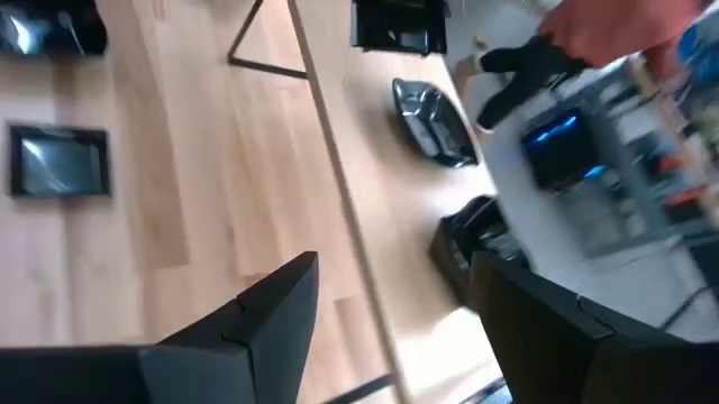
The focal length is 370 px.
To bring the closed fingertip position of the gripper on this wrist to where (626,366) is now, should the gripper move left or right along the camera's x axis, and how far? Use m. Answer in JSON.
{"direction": "right", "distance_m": 0.027}

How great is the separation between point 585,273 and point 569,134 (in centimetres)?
105.4

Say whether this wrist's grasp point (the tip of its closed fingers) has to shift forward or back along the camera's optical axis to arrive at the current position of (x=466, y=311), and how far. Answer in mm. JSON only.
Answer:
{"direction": "forward", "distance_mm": 184}

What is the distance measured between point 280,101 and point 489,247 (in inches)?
12.40

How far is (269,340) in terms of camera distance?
0.07 meters

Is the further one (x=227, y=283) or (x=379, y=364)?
(x=379, y=364)

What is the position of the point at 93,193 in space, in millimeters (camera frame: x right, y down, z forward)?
(-224, -7, 296)

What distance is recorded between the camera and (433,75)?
41.1 cm

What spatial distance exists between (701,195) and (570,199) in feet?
2.76

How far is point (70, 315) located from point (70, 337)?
1.5 cm

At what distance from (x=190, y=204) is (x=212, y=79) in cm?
15.8

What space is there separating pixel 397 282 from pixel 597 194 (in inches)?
135.24

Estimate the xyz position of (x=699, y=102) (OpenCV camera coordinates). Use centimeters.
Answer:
(213.2, -63.9, 231.5)

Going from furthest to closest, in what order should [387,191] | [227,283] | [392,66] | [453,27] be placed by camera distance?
1. [453,27]
2. [392,66]
3. [227,283]
4. [387,191]

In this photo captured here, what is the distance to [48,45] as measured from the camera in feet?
1.04

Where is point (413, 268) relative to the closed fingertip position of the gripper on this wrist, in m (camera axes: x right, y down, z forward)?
(0.026, 0.032, 0.169)

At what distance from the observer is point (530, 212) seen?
257.5 cm

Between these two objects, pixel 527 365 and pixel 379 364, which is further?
pixel 379 364

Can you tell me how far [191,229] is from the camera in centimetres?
33.8

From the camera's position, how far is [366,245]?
0.26 meters

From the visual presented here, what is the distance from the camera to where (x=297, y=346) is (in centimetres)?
8.3

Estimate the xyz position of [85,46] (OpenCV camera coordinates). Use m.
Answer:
(-0.254, -0.141, 0.327)

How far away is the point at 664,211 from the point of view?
8.707ft

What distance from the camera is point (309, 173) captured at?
44.7 cm

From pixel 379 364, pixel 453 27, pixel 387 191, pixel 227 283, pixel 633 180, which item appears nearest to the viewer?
pixel 387 191

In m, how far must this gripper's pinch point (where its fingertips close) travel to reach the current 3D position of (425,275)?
0.18
